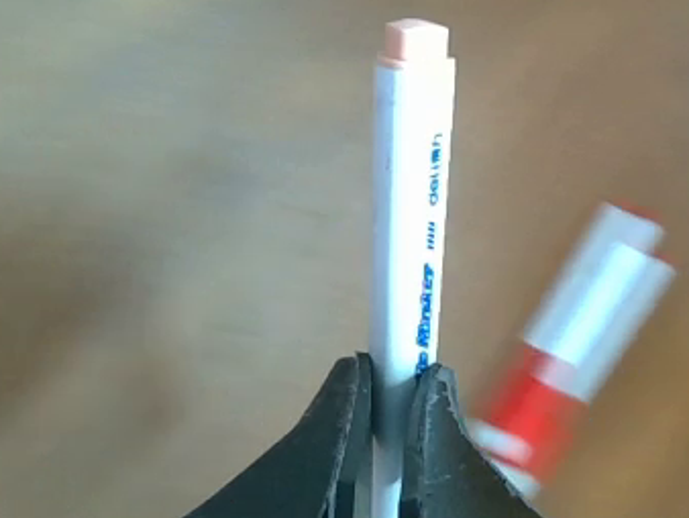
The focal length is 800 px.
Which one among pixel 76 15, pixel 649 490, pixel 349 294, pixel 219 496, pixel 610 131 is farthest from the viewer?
pixel 649 490

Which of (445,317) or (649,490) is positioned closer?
(445,317)

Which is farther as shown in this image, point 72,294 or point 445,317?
point 445,317

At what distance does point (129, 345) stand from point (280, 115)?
0.259 ft

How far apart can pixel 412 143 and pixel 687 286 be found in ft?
0.82

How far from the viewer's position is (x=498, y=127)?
0.27 metres

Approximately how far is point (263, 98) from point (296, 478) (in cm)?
16.5

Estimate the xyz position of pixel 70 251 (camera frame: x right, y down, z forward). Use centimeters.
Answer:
(-7.2, -0.2, 22.0)

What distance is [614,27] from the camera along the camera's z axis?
0.962 feet

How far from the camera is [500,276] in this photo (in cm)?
28.0

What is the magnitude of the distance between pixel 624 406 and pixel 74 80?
23.4 cm

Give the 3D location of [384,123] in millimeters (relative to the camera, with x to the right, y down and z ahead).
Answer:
(6, -20, 116)

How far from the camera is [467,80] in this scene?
0.27m

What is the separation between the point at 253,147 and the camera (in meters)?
0.24

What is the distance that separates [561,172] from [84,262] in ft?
0.55

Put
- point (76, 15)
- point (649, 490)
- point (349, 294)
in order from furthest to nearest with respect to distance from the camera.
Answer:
1. point (649, 490)
2. point (349, 294)
3. point (76, 15)

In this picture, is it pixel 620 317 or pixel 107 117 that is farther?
pixel 620 317

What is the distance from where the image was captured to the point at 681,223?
1.044ft

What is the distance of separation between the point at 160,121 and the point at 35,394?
0.08 metres

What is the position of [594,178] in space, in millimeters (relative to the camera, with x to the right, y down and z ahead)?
(96, -31, 295)

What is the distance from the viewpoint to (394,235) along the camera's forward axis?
122 millimetres

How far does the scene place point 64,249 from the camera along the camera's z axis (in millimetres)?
219

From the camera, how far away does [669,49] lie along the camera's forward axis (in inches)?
12.07
